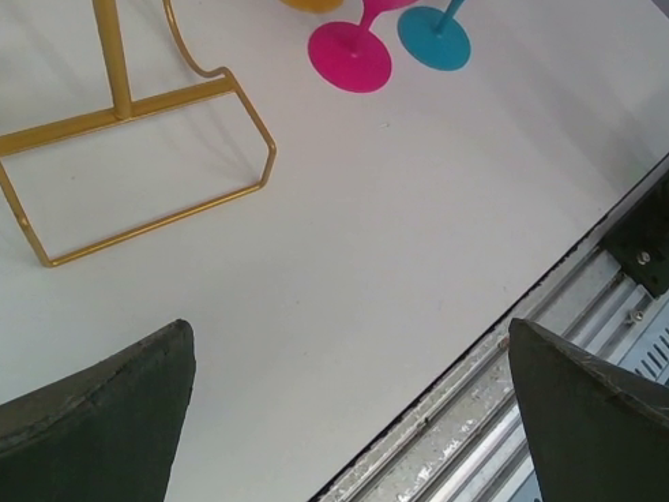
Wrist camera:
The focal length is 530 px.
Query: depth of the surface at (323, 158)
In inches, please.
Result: 16.2 in.
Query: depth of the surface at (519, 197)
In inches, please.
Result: 17.8 in.
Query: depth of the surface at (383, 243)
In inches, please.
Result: 15.6 in.
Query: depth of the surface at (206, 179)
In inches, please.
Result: 14.9 in.
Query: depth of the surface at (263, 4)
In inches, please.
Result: 17.9 in.
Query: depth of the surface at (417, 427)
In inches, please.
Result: 13.7 in.
